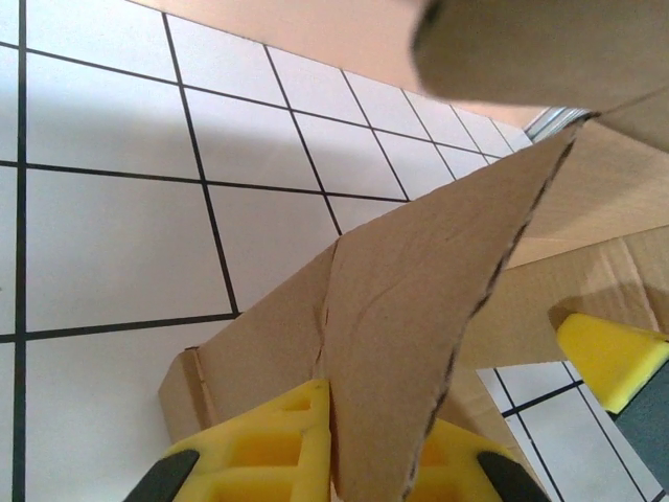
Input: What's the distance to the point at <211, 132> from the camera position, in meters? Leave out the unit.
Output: 0.312
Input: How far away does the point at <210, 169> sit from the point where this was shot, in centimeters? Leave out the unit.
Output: 29.0
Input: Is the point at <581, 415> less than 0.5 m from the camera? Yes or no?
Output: yes
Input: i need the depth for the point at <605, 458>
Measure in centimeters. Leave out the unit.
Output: 33.3
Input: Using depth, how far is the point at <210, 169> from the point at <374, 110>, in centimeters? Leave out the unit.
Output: 24.6
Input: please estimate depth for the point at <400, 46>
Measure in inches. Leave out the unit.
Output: 19.1
